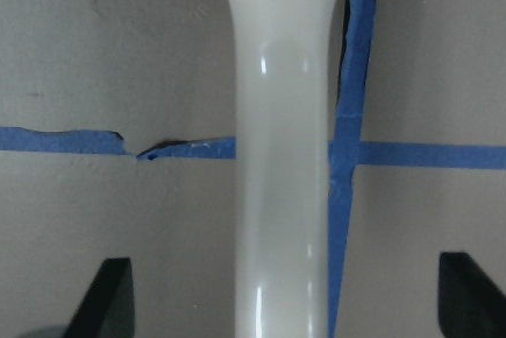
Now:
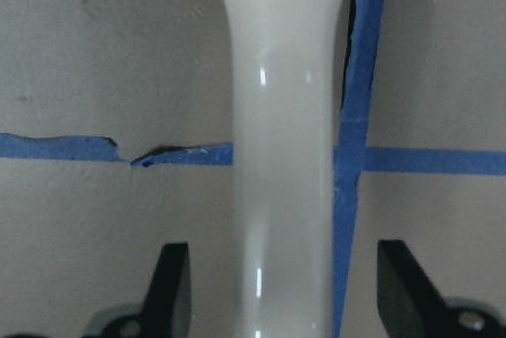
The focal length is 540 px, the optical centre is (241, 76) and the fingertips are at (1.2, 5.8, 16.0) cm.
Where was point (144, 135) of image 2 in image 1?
[150, 129]
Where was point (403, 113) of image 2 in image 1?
[395, 109]
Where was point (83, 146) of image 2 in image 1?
[91, 140]
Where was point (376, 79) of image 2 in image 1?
[369, 77]
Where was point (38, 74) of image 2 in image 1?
[50, 70]
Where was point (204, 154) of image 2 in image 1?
[206, 148]
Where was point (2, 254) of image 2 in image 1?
[12, 245]
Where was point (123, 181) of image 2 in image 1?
[129, 174]
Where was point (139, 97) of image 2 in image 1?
[145, 93]
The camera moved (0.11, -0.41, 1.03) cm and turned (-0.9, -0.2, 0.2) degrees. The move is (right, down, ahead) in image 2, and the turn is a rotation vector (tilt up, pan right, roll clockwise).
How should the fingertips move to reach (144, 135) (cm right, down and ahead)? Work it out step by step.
Match in image 1: (150, 129)
Lens distortion: small
With the camera's turn undone = (150, 129) rotated by (0.9, 0.2, -0.2) degrees = (152, 121)
Parallax in y = 121 − 135 = -14 px
Pixels from centre = 121 − 76 = 45 px
Depth = (focal length × move down − pixels from centre × move ahead) ÷ parallax = (540 × (-0.41) − 45 × 1.03) ÷ (-14) = (-221.4 − 46.35) ÷ (-14) = -267.75 ÷ (-14) = 19.1 cm
Right of the camera = (x − centre x) × depth ÷ focal length = (144 − 241) × 19.1 ÷ 540 = -3.4 cm
Down from the camera = (y − centre y) × depth ÷ focal length = (135 − 76) × 19.1 ÷ 540 = 2.1 cm
Offset = (right, down, depth) − fingertips = (-3.4, 2.1, 19.1) − (1.2, 5.8, 16.0) = (-4.6, -3.7, 3.1) cm
Between the fingers? no
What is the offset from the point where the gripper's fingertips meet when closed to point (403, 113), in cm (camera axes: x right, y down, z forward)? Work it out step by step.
Match in image 1: (395, 109)
Lens distortion: small
With the camera's turn undone = (395, 109) rotated by (0.9, 0.2, -0.2) degrees = (397, 100)
Parallax in y = 100 − 113 = -13 px
Pixels from centre = 100 − 76 = 24 px
Depth = (focal length × move down − pixels from centre × move ahead) ÷ parallax = (540 × (-0.41) − 24 × 1.03) ÷ (-13) = (-221.4 − 24.72) ÷ (-13) = -246.12 ÷ (-13) = 18.9 cm
Right of the camera = (x − centre x) × depth ÷ focal length = (403 − 241) × 18.9 ÷ 540 = 5.7 cm
Down from the camera = (y − centre y) × depth ÷ focal length = (113 − 76) × 18.9 ÷ 540 = 1.3 cm
Offset = (right, down, depth) − fingertips = (5.7, 1.3, 18.9) − (1.2, 5.8, 16.0) = (4.5, -4.5, 2.9) cm
Between the fingers? no
